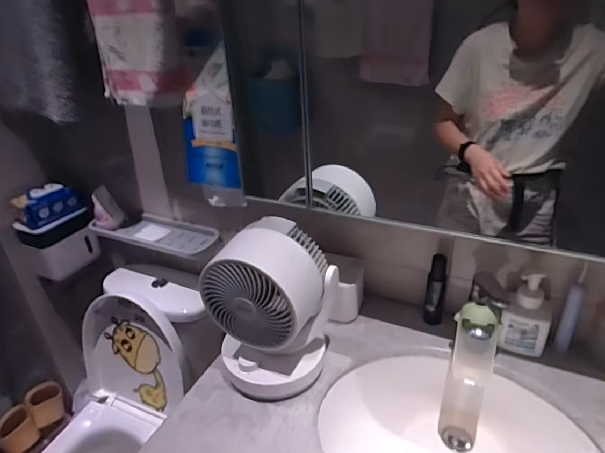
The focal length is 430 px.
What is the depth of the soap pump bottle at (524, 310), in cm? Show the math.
Edge pixels: (535, 272), (519, 354)
Real size ≈ 16.0 cm
Size in the image = √((535 - 519)² + (354 - 272)²) = 84 px
Distance = focal length · real size / size in the image = 430 · 16.0 / 84 = 81.9 cm
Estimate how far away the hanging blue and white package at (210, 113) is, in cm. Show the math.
Edge pixels: (219, 42), (242, 206)
Real size ≈ 35.8 cm
Size in the image = √((242 - 219)² + (206 - 42)²) = 166 px
Distance = focal length · real size / size in the image = 430 · 35.8 / 166 = 92.7 cm
